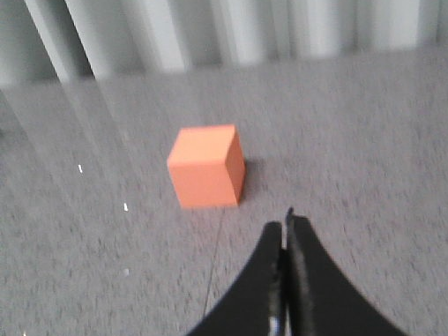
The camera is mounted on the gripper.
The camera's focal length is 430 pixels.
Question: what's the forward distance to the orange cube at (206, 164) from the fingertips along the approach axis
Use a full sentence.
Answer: In the gripper's forward direction, the gap from the tips to the orange cube at (206, 164) measures 286 millimetres.

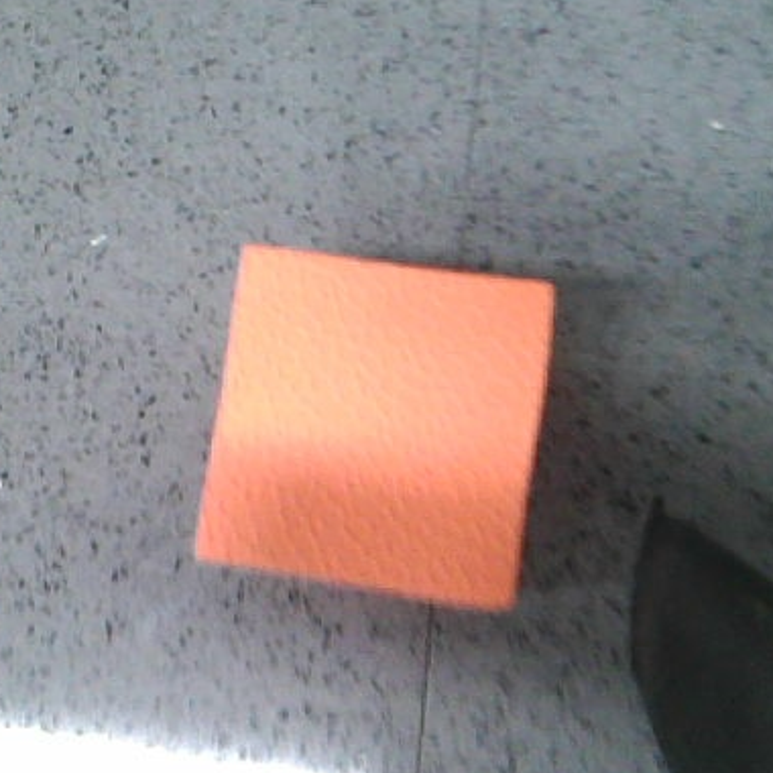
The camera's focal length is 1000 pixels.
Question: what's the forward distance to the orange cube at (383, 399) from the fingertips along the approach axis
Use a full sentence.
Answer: In the gripper's forward direction, the gap from the tips to the orange cube at (383, 399) measures 73 millimetres.

